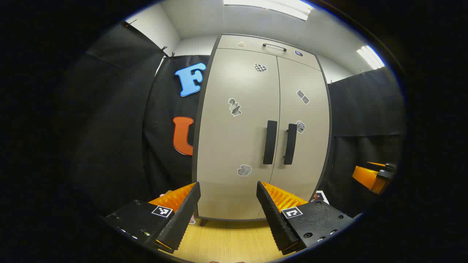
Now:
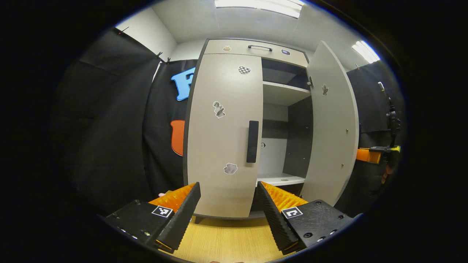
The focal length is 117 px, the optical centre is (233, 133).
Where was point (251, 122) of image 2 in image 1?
[269, 122]
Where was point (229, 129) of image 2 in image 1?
[245, 129]
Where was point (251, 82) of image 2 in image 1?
[267, 80]
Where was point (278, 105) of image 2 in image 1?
hidden
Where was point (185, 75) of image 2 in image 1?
[190, 70]
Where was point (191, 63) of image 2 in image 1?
[196, 58]
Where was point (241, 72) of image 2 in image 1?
[258, 69]
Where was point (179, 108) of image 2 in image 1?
[183, 104]
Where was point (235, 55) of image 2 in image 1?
[250, 52]
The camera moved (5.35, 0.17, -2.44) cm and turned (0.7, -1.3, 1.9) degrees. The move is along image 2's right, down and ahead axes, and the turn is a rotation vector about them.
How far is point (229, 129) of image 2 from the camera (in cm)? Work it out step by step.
Same point in image 1: (245, 129)
Lens distortion: small
With the camera's turn undone = (245, 129) rotated by (-0.7, 1.3, -1.9) degrees = (248, 130)
Parallax in x = 248 - 229 = 19 px
Pixels from centre = 248 - 233 = 15 px
Depth = (focal length * move right - pixels from centre * move ahead) / parallax = (117 * 5.35 - 15 * (-2.44)) / 19 = (625.95 - (-36.6)) / 19 = 662.55 / 19 = 34.9 cm
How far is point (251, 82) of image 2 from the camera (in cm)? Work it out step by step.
Same point in image 1: (267, 80)
Lens distortion: too large to triangulate
Estimated depth ≈ 36.3 cm
